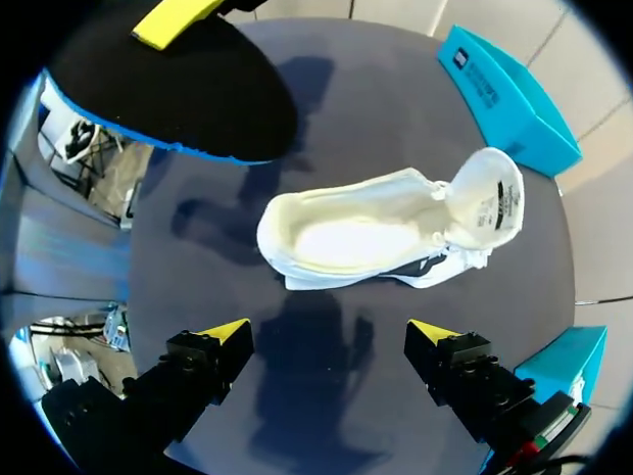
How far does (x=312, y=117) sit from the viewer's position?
0.30 metres

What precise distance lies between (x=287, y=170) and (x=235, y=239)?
11.1 centimetres

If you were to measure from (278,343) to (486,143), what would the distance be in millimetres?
499

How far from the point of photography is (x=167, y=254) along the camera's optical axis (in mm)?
246

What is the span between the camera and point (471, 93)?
30.1cm

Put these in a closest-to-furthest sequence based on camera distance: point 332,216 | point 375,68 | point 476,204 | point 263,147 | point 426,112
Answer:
point 263,147
point 476,204
point 332,216
point 426,112
point 375,68

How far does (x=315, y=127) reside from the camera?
29.1cm

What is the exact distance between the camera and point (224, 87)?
0.07m

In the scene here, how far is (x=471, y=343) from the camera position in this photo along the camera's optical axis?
65 mm

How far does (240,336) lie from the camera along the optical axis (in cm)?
9.1

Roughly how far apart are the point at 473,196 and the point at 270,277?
0.22 m

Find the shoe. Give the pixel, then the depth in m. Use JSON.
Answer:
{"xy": [377, 234], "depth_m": 0.235}

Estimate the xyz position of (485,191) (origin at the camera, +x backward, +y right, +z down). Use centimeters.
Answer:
(-12.1, 12.5, -3.6)

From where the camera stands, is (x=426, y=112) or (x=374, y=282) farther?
(x=426, y=112)

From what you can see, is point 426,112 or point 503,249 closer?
point 503,249

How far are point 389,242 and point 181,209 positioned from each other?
0.921ft

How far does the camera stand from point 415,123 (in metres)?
0.30

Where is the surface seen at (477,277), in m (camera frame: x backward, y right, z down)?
(-0.240, 0.228, 0.055)
